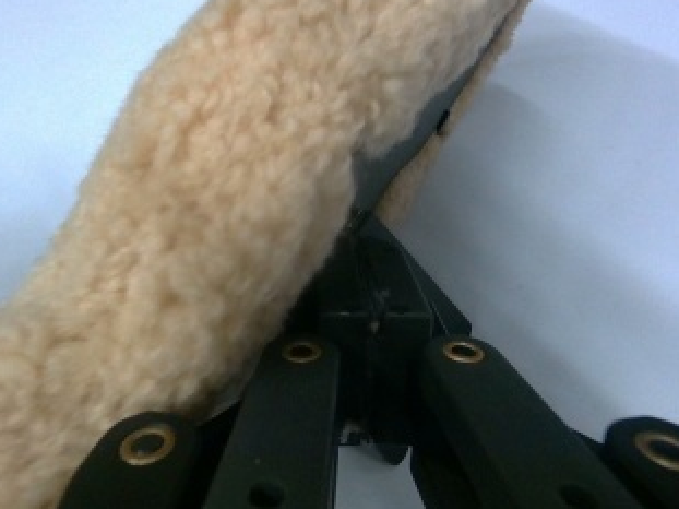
lens-to-point column 151, row 134 distance	7.0 centimeters
point column 217, row 435 depth estimate	6.5 centimeters
viewer distance to the fleece seen at column 206, row 278	7.1 centimeters
